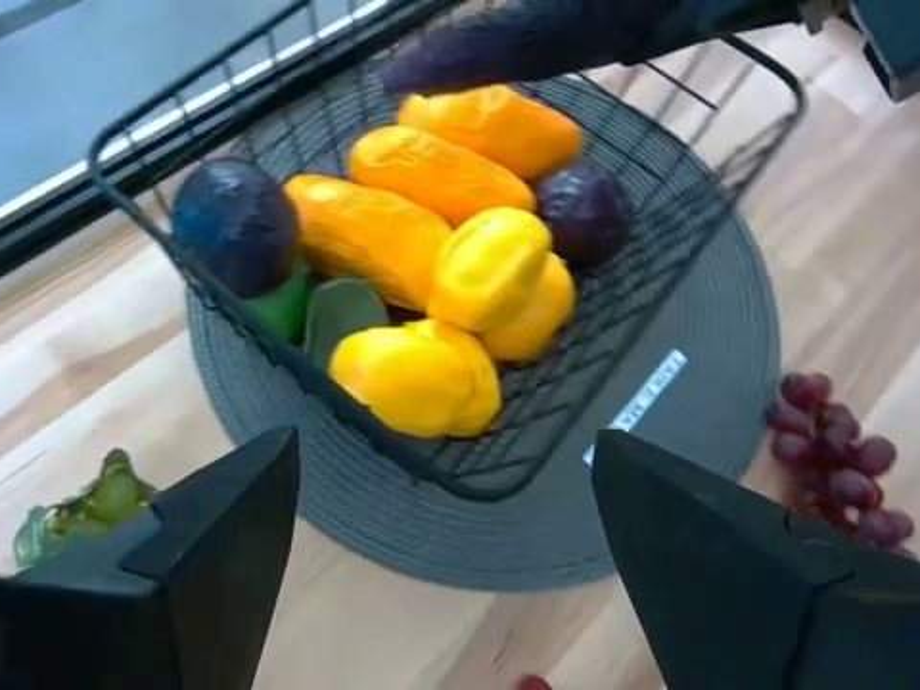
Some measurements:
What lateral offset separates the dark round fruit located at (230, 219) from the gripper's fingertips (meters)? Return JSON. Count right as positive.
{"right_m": -0.086}
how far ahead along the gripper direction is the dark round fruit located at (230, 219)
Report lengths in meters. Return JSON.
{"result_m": 0.177}
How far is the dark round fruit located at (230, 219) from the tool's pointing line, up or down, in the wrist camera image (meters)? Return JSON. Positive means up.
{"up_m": 0.017}
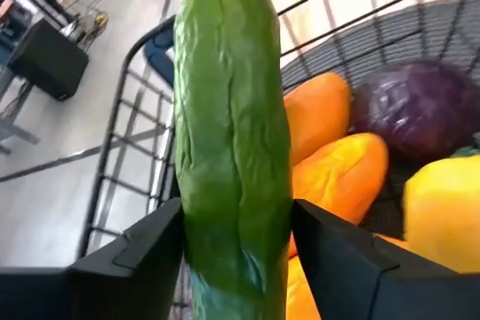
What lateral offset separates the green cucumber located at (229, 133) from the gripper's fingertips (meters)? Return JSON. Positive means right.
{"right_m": -0.007}
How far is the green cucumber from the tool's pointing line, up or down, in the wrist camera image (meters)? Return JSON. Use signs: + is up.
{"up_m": 0.035}
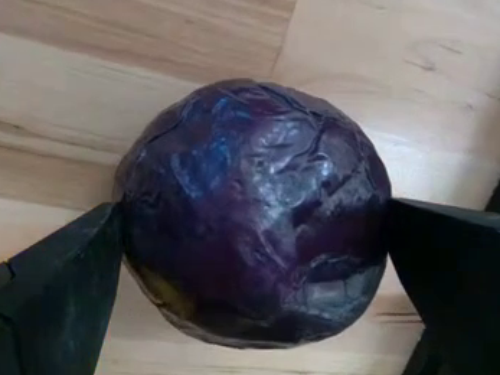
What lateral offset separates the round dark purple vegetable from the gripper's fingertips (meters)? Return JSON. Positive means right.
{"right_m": -0.002}
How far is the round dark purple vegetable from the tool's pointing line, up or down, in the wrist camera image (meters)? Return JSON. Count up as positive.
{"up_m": 0.012}
